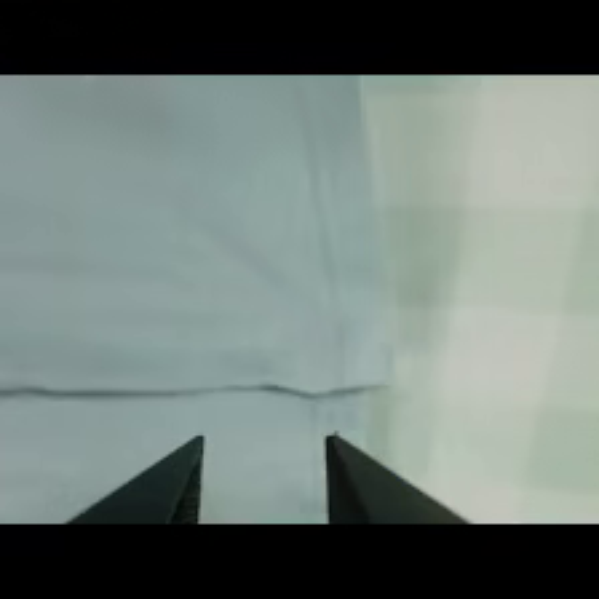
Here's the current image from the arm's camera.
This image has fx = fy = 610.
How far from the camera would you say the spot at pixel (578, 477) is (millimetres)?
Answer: 256
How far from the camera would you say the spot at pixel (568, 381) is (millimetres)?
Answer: 241
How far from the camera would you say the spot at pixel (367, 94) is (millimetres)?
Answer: 213
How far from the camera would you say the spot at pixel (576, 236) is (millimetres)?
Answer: 220
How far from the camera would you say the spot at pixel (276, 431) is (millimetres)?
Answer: 270
